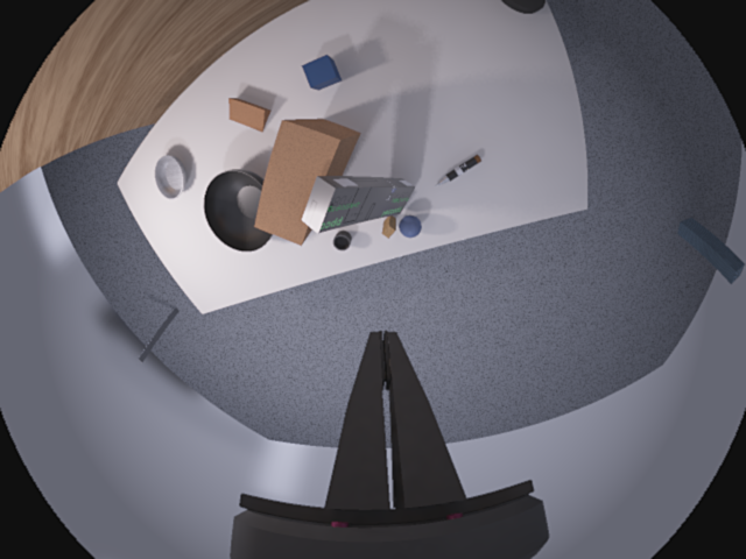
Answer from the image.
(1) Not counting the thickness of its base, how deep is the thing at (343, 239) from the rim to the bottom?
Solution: approx. 0.016 m
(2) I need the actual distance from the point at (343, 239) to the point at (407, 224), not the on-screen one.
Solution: approx. 0.129 m
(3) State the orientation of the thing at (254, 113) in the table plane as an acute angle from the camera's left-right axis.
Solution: approx. 29°
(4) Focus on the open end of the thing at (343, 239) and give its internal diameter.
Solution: approx. 0.029 m
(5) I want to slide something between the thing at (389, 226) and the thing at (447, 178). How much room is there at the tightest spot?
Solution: approx. 0.089 m
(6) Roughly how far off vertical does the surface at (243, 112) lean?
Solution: approx. 60°
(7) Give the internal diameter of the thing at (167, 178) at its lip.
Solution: approx. 0.098 m
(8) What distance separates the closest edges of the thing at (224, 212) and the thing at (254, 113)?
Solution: approx. 0.072 m
